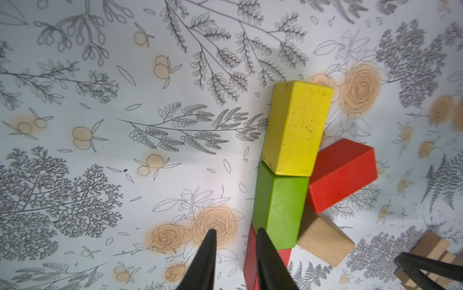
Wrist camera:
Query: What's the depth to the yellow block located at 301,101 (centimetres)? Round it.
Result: About 10cm.
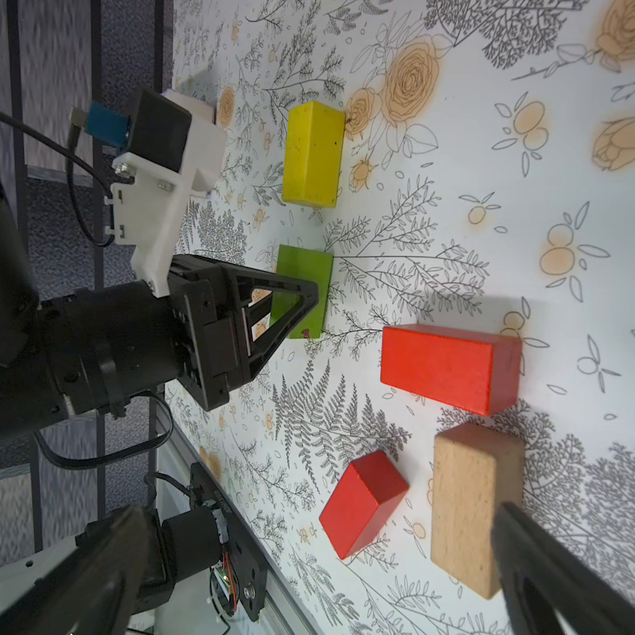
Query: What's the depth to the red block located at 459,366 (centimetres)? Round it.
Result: About 16cm.
